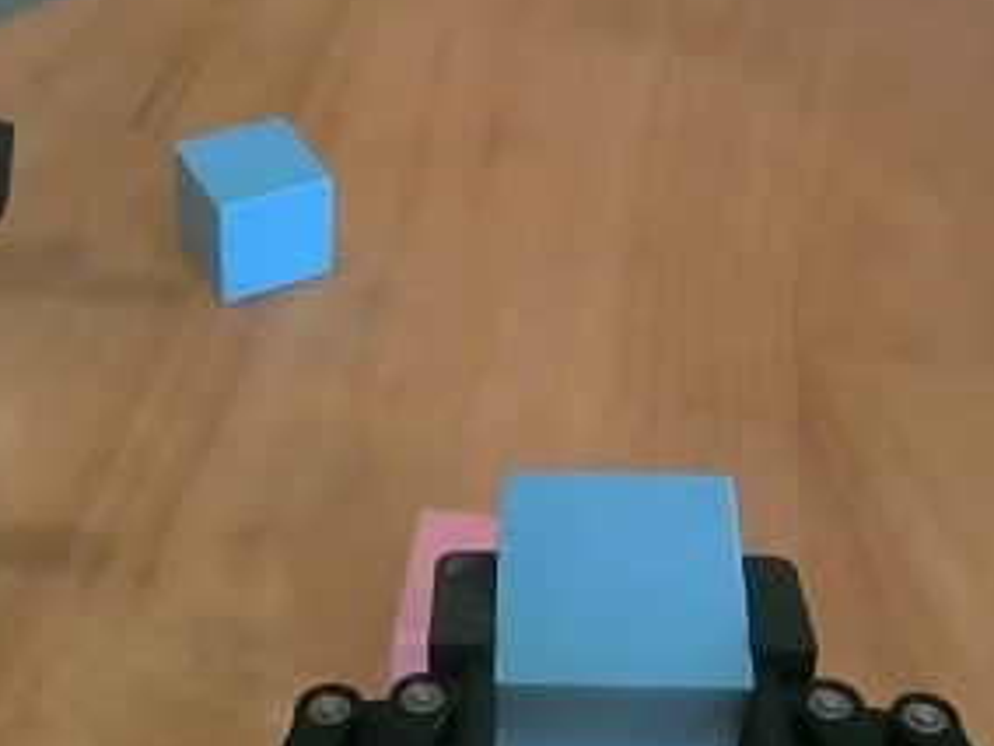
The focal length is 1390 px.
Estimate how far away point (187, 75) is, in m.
0.424
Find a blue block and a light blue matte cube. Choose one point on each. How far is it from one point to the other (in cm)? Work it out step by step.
Blue block: pixel (624, 618), depth: about 15.0 cm
Light blue matte cube: pixel (250, 180), depth: about 33.5 cm
Difference in the image plane: about 9.4 cm
Depth difference = 33.5 - 15.0 = 18.5 cm
Straight-line distance = sqrt(difference in the image plane^2 + depth difference^2) = sqrt(9.4^2 + 18.5^2) = 20.8 cm
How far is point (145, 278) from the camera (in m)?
0.349
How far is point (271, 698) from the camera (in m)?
0.261
